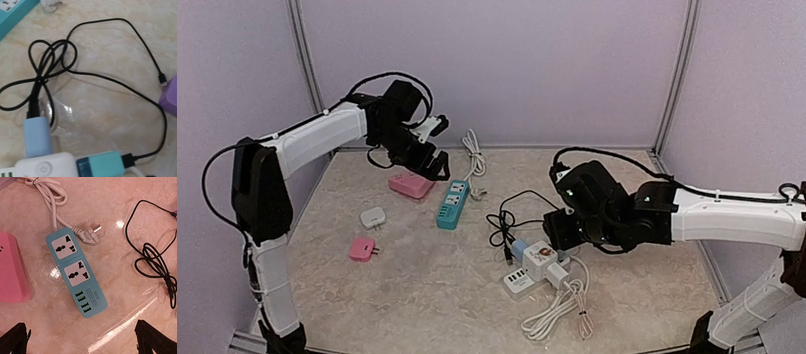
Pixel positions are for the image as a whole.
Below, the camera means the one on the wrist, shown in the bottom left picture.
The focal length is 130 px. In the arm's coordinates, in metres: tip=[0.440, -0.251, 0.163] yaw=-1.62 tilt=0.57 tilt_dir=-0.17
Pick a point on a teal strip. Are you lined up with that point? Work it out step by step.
Teal strip: at (75, 274)
Spot straight below the gripper: (75, 304)
Error right in the picture ~ 0.002 m
Error up in the picture ~ 0.048 m
Picture right, in the arm's axes = (cos(yaw), sin(yaw)) = (cos(-1.62), sin(-1.62)) = (-0.049, -0.999)
Picture up, in the arm's axes = (-sin(yaw), cos(yaw)) = (0.999, -0.049)
Move = error right * picture right + error up * picture up = 0.002 * (-0.049, -0.999) + 0.048 * (0.999, -0.049) = (0.048, -0.004) m
Goal = tip + move = (0.440, -0.251) + (0.048, -0.004) = (0.488, -0.255) m
Distance to move = sqrt(0.048**2 + (-0.004)**2) = 0.048 m
Lined up (within 0.02 m)? 0.048 >= 0.02, so no
